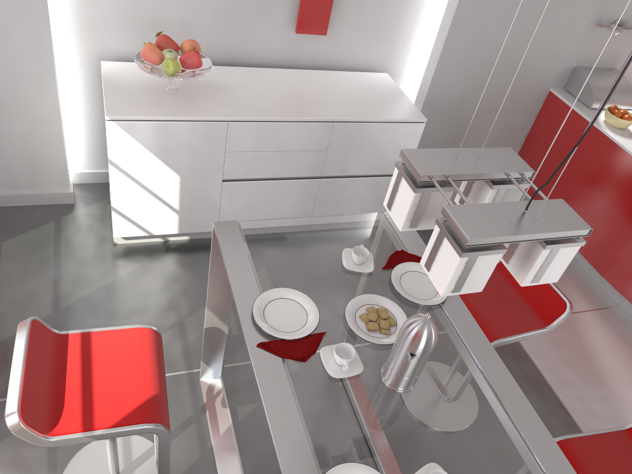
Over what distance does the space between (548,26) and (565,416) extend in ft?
8.20

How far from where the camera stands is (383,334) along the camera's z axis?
1.76 metres

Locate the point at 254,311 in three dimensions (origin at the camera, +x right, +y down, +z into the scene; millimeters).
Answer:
(-192, 234, 1711)

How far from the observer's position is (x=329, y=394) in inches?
61.2

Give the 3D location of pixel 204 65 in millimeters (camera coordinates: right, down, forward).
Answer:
(-593, -911, 2913)

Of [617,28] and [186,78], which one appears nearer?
[186,78]

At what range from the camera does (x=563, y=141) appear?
13.1ft

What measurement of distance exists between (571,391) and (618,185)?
1.43 m

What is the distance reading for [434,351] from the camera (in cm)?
175

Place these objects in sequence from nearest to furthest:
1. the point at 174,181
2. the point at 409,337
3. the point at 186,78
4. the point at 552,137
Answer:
the point at 409,337, the point at 186,78, the point at 174,181, the point at 552,137

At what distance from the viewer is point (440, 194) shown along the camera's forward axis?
1193mm

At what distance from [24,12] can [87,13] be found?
36 cm

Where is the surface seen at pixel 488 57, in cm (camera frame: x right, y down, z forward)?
(117, -121, 370)

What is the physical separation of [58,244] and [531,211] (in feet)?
9.19

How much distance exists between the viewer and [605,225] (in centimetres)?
369

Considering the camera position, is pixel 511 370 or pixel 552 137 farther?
pixel 552 137

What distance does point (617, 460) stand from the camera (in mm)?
1874

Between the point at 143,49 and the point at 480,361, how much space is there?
2192mm

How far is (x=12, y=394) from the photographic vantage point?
1539mm

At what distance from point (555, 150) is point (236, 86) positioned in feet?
7.95

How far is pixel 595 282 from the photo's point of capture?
383 cm

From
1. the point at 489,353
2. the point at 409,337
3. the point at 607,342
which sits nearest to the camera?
the point at 409,337

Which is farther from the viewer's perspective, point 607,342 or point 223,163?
point 607,342
